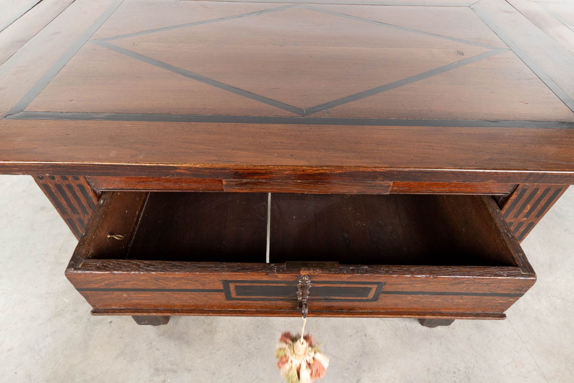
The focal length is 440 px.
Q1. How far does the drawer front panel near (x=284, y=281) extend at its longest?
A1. 787 mm

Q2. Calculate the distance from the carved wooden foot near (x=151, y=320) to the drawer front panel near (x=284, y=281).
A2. 356 mm

